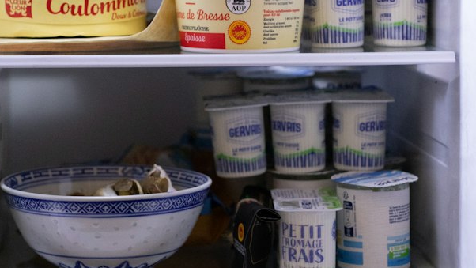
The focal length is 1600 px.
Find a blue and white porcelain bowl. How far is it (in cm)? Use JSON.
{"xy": [102, 217], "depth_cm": 129.7}
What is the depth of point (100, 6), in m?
1.323
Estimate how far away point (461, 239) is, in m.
1.292
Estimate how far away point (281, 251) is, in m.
1.336
